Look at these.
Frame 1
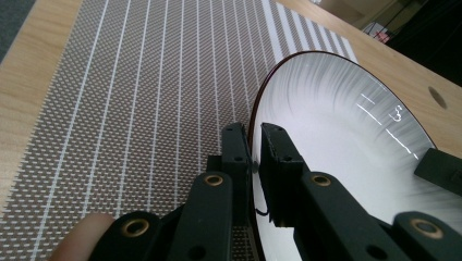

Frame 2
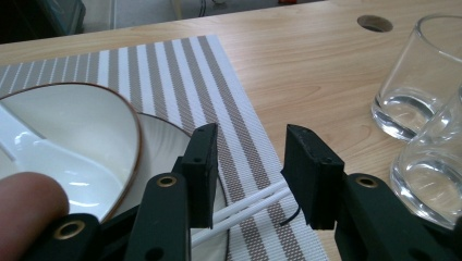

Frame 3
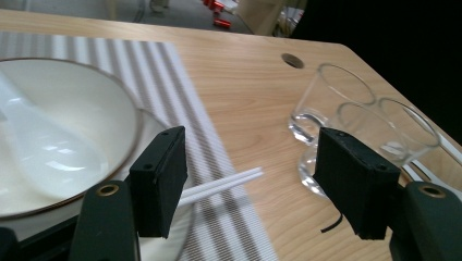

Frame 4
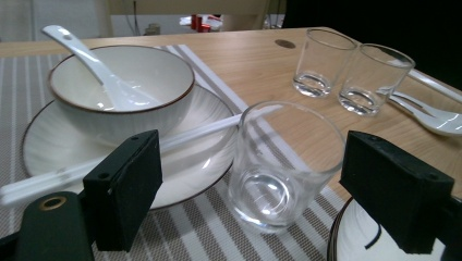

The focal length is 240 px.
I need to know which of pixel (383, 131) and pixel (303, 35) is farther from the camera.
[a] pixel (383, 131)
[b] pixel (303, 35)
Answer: [b] pixel (303, 35)
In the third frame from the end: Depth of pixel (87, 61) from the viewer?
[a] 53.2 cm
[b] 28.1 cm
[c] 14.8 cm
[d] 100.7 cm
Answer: [b] 28.1 cm
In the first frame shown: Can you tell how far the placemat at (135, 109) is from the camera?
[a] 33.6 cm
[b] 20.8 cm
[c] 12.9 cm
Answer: [c] 12.9 cm
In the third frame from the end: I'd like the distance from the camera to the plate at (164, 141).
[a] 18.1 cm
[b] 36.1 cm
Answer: [a] 18.1 cm
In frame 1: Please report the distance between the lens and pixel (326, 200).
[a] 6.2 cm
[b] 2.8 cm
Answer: [a] 6.2 cm
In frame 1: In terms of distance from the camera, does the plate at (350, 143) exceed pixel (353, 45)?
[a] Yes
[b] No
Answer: [b] No
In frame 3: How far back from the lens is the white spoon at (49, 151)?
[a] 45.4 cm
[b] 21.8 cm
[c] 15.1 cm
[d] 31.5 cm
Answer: [c] 15.1 cm
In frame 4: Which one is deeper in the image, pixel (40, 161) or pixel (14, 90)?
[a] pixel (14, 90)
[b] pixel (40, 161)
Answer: [a] pixel (14, 90)
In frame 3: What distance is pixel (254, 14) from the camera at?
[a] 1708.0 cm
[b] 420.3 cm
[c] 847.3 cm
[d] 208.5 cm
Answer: [d] 208.5 cm
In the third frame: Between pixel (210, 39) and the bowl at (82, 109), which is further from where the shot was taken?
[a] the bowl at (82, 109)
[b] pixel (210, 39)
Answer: [b] pixel (210, 39)
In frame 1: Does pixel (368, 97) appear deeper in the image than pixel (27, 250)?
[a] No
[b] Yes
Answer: [b] Yes
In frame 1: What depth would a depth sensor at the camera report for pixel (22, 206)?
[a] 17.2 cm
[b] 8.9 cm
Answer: [b] 8.9 cm
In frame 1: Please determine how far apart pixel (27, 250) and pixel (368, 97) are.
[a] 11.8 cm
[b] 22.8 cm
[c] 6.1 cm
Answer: [b] 22.8 cm
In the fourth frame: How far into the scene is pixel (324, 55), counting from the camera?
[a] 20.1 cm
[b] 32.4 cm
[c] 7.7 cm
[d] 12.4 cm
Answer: [b] 32.4 cm
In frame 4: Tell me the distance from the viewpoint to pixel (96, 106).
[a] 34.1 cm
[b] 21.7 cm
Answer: [b] 21.7 cm
